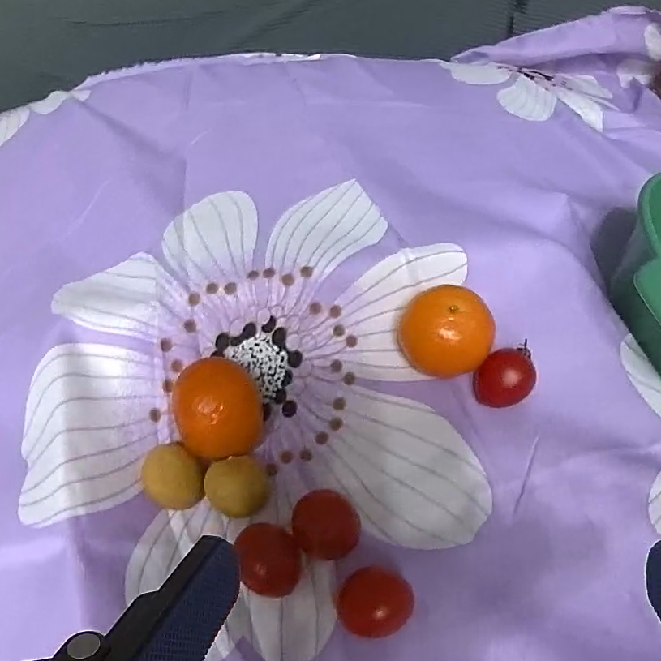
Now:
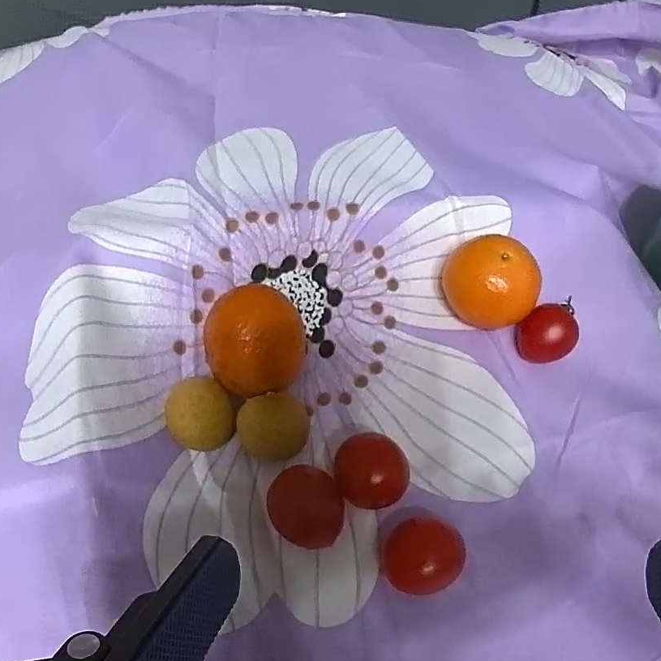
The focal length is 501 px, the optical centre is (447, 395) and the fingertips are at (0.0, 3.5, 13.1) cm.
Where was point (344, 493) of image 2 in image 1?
[301, 546]
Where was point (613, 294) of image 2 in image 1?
[573, 332]
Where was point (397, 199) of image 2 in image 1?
[350, 257]
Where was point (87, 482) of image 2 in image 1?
[75, 543]
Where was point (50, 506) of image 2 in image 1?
[46, 562]
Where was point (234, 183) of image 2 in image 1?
[197, 255]
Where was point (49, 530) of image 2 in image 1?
[45, 582]
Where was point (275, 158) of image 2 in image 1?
[237, 225]
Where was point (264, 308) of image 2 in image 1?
[220, 382]
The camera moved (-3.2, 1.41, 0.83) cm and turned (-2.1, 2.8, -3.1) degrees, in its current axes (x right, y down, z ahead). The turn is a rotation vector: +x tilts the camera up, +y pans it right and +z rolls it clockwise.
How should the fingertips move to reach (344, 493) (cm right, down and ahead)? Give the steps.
Match in image 1: (301, 546)
Lens distortion: too large to triangulate
Estimated depth ≈ 17.4 cm
Right of the camera ≈ -3.7 cm
Down from the camera ≈ 3.5 cm
From the fingertips = (right, down, depth) − fingertips = (-3.7, 3.5, 17.4) − (0.0, 3.5, 13.1) = (-3.7, 0.0, 4.3) cm
Would closing now pinch that exact spot? no
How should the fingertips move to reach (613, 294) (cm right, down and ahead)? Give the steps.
Match in image 1: (573, 332)
Lens distortion: too large to triangulate
Estimated depth ≈ 25.9 cm
Right of the camera ≈ 9.1 cm
Down from the camera ≈ -5.5 cm
From the fingertips = (right, down, depth) − fingertips = (9.1, -5.5, 25.9) − (0.0, 3.5, 13.1) = (9.1, -9.0, 12.8) cm
Would closing now pinch that exact spot? no
